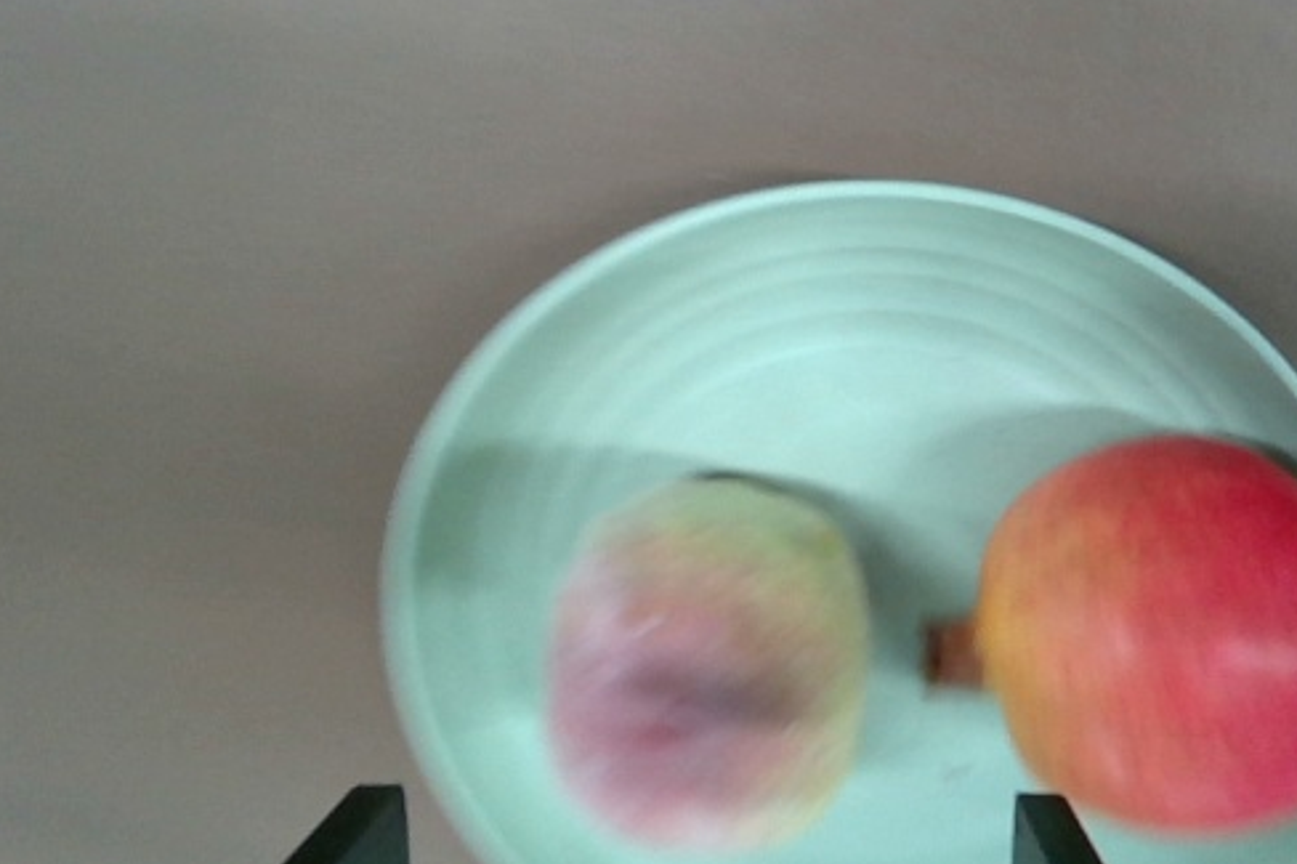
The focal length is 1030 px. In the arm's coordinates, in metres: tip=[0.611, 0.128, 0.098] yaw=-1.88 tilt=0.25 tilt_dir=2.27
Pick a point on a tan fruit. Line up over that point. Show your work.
Tan fruit: pixel (710, 665)
Where the gripper would land: (760, 670)
Gap right in the picture ≈ -0.009 m
Gap up in the picture ≈ 0.001 m
Picture right, in the arm's axes = (cos(yaw), sin(yaw)) = (cos(-1.88), sin(-1.88)) = (-0.304, -0.953)
Picture up, in the arm's axes = (-sin(yaw), cos(yaw)) = (0.953, -0.304)
Move = gap right × picture right + gap up × picture up = -0.009 × (-0.304, -0.953) + 0.001 × (0.953, -0.304) = (0.004, 0.008) m
Goal = tip + move = (0.611, 0.128) + (0.004, 0.008) = (0.615, 0.136) m
Distance to move = √(0.004² + 0.008²) = 0.009 m
Already lined up (within 0.02 m)? 0.009 < 0.02, so yes
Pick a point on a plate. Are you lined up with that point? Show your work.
Plate: pixel (859, 386)
Where the gripper would land: (760, 670)
Gap right in the picture ≈ 0.017 m
Gap up in the picture ≈ 0.045 m
Picture right, in the arm's axes = (cos(yaw), sin(yaw)) = (cos(-1.88), sin(-1.88)) = (-0.304, -0.953)
Picture up, in the arm's axes = (-sin(yaw), cos(yaw)) = (0.953, -0.304)
Move = gap right × picture right + gap up × picture up = 0.017 × (-0.304, -0.953) + 0.045 × (0.953, -0.304) = (0.038, -0.030) m
Goal = tip + move = (0.611, 0.128) + (0.038, -0.030) = (0.649, 0.098) m
Distance to move = √(0.038² + (-0.030)²) = 0.048 m
Lined up (within 0.02 m)? 0.048 ≥ 0.02, so no
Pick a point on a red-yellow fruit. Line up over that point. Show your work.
Red-yellow fruit: pixel (1178, 636)
Where the gripper would land: (760, 670)
Gap right in the picture ≈ 0.078 m
Gap up in the picture ≈ 0.015 m
Picture right, in the arm's axes = (cos(yaw), sin(yaw)) = (cos(-1.88), sin(-1.88)) = (-0.304, -0.953)
Picture up, in the arm's axes = (-sin(yaw), cos(yaw)) = (0.953, -0.304)
Move = gap right × picture right + gap up × picture up = 0.078 × (-0.304, -0.953) + 0.015 × (0.953, -0.304) = (-0.009, -0.079) m
Goal = tip + move = (0.611, 0.128) + (-0.009, -0.079) = (0.602, 0.049) m
Distance to move = √((-0.009)² + (-0.079)²) = 0.080 m
Already lined up (within 0.02 m)? 0.080 ≥ 0.02, so no
